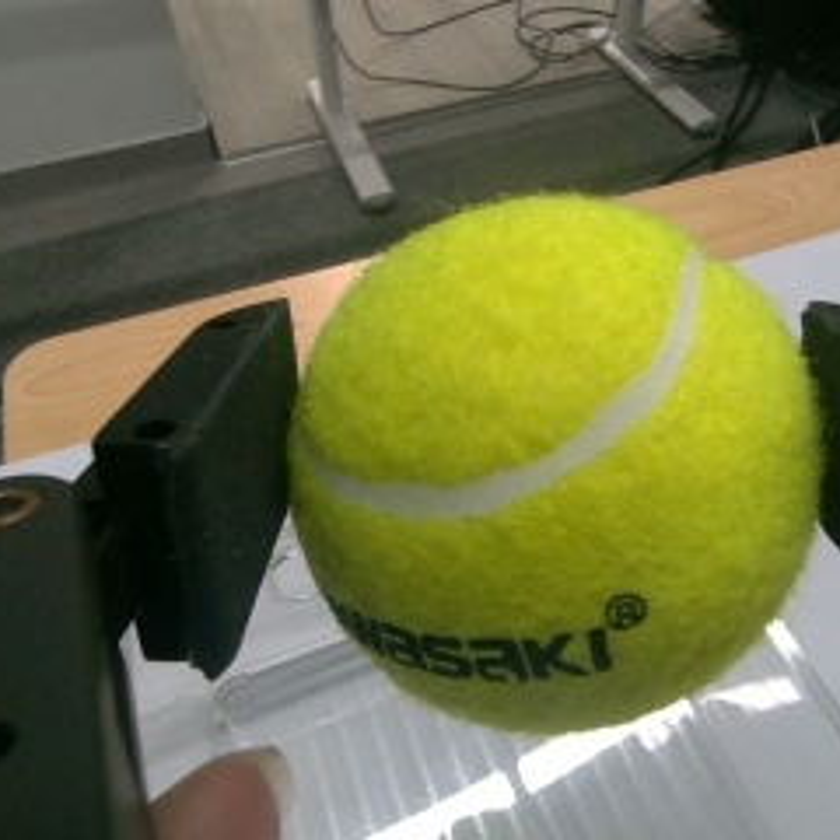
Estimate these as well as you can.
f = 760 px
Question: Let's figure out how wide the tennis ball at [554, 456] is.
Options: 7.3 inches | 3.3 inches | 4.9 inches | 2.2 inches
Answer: 2.2 inches

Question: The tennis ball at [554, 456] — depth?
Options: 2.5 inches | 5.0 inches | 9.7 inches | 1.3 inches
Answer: 2.5 inches

